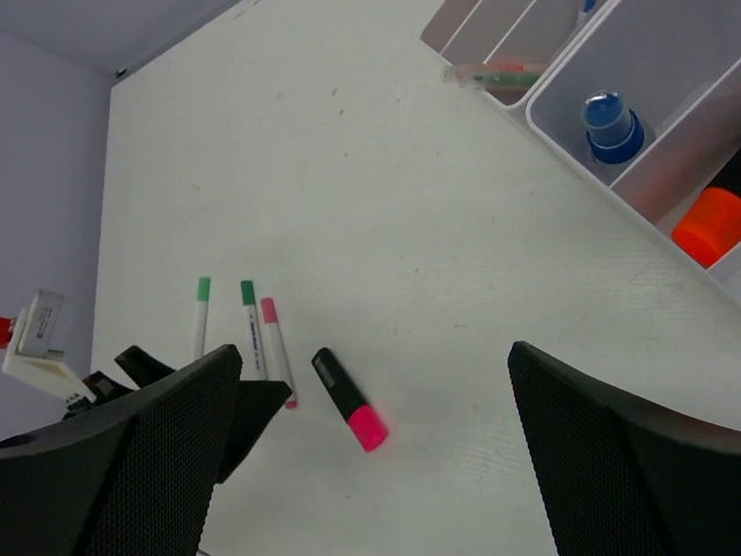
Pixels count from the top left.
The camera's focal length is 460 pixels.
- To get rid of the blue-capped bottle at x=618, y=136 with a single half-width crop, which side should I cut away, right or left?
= right
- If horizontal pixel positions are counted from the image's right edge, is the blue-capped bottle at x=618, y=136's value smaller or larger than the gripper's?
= smaller
